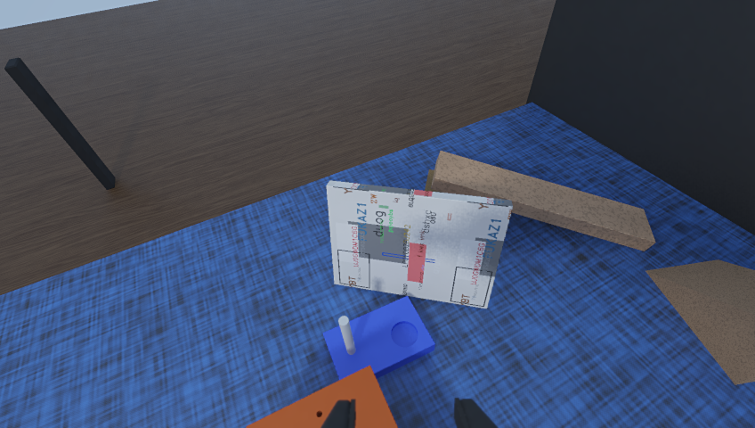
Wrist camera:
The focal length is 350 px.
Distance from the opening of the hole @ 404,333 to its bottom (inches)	0.2
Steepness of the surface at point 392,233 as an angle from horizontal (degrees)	75
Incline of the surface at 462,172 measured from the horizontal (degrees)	12
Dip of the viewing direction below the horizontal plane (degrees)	47
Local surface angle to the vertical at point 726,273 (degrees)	53
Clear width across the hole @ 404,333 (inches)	1.0
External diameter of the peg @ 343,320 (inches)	0.3
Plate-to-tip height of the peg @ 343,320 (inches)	2.4
